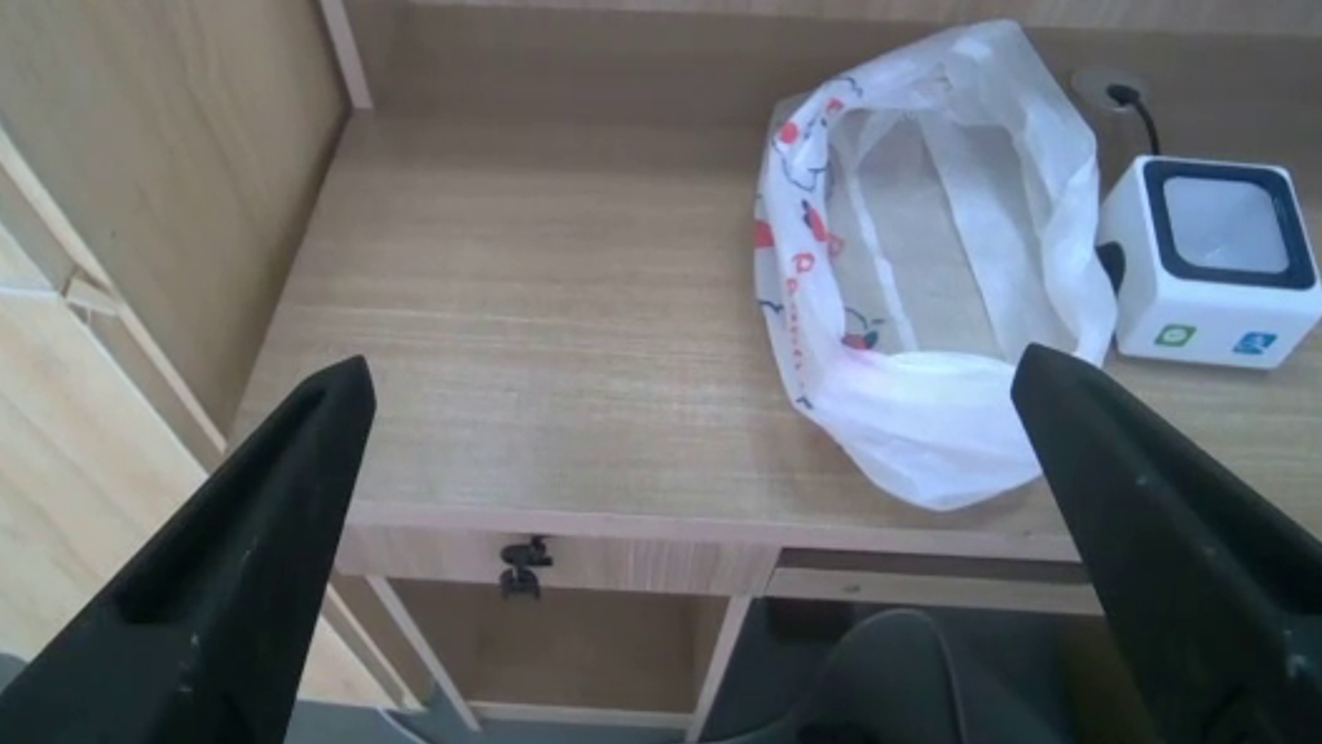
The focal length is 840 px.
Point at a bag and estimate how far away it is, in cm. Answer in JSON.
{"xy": [916, 250], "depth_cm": 54.4}
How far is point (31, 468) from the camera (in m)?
0.544
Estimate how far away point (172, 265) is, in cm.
44.5
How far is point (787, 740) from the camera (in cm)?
104.1
